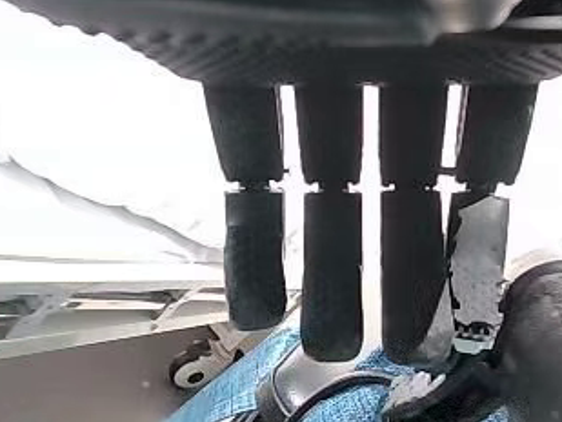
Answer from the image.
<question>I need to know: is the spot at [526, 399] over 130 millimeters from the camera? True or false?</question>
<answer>False.</answer>
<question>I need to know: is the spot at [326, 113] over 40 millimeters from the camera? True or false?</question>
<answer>True.</answer>
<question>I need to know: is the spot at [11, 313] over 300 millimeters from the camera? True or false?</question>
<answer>True.</answer>
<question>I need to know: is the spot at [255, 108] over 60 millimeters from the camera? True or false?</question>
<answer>True.</answer>
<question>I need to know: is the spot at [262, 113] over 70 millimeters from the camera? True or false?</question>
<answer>True.</answer>
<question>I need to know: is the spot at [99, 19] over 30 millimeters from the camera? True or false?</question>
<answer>True.</answer>
